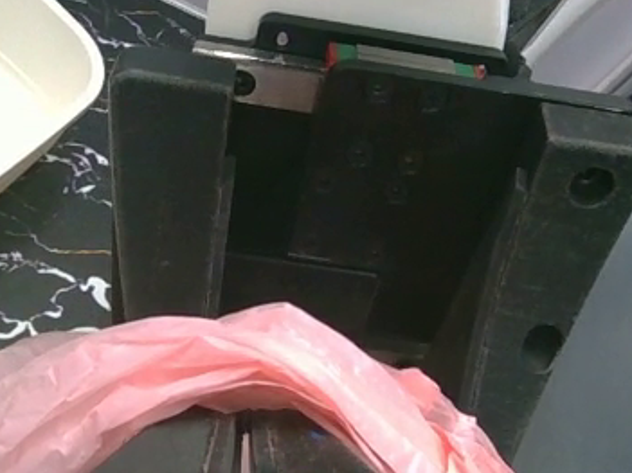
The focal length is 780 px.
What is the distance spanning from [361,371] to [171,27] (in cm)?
67.7

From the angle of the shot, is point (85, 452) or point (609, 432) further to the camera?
point (609, 432)

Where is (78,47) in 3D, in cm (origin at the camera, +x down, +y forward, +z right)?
(-13.6, 55.6, -17.2)

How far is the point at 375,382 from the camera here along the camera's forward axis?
10.9 centimetres

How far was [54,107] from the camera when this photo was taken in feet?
1.889

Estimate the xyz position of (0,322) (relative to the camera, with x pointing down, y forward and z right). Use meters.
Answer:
(0.056, 0.489, -0.205)

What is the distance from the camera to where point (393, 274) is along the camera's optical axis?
6.88 inches

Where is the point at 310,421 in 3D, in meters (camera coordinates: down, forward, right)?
(0.025, 0.103, -0.001)

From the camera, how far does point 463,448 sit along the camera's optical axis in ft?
0.363

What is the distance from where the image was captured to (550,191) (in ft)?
0.472

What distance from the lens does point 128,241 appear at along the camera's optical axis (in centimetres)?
14.3

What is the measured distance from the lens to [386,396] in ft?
0.356

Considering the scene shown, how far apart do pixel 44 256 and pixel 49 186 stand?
63 millimetres

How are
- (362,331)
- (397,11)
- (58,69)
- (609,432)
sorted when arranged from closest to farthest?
1. (397,11)
2. (362,331)
3. (58,69)
4. (609,432)

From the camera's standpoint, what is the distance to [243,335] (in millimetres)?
107

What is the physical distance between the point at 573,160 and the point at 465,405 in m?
0.052

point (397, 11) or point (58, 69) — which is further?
point (58, 69)

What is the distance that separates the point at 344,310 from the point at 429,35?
0.063m

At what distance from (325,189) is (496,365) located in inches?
1.92

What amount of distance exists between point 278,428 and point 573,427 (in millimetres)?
646

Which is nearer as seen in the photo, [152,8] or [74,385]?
[74,385]

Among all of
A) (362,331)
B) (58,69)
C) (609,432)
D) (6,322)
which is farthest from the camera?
(609,432)

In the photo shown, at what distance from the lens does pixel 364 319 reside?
18.2 cm
